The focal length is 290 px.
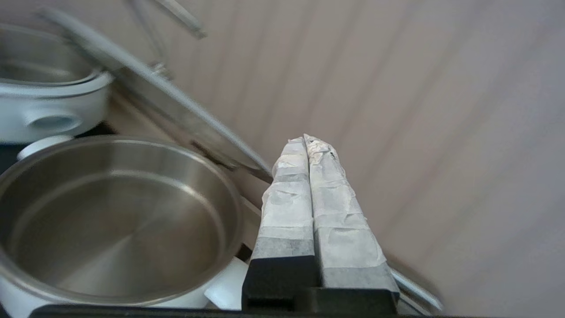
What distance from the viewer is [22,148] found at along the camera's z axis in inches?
21.32

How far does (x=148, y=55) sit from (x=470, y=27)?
2.229 feet

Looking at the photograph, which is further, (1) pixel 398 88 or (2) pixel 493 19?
(1) pixel 398 88

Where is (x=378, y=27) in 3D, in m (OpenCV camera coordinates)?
(0.140, -0.194, 0.409)

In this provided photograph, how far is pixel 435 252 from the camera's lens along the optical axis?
44.2 centimetres

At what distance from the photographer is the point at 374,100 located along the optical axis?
44.0 cm

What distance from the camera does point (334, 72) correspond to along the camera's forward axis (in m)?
0.462

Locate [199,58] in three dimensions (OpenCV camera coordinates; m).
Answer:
(-0.183, -0.222, 0.617)

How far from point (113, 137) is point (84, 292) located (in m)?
0.249

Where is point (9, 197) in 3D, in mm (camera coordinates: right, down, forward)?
(-349, 48, 355)

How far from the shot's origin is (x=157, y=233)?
489mm

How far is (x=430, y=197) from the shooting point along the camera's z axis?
0.428 meters

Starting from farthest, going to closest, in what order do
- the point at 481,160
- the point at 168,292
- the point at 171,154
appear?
the point at 171,154, the point at 481,160, the point at 168,292

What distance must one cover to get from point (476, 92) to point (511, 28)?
0.078 m

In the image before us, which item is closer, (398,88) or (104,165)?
(398,88)

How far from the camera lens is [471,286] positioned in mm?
424

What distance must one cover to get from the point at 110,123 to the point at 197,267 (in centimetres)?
45.2

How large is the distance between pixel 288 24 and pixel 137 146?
349 millimetres

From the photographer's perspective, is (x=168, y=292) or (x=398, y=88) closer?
(x=168, y=292)

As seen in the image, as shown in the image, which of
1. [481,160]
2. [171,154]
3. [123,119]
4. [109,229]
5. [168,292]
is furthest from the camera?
[123,119]

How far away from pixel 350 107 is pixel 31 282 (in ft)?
1.498

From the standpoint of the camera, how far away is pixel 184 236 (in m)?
0.504

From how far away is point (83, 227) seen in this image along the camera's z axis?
442 millimetres
